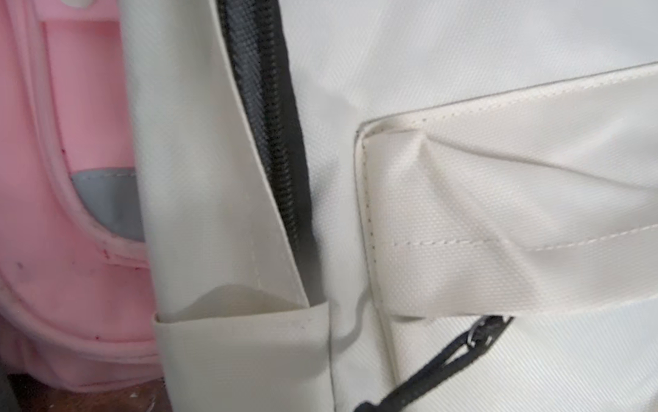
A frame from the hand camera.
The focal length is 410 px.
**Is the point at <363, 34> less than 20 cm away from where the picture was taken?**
Yes.

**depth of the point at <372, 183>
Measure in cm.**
10.9 cm.

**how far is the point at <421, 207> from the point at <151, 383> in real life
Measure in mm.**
138 mm.

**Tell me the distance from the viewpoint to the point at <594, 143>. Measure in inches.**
4.7 in.

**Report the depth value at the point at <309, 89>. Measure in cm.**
10.6 cm.

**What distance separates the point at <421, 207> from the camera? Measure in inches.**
4.3 in.

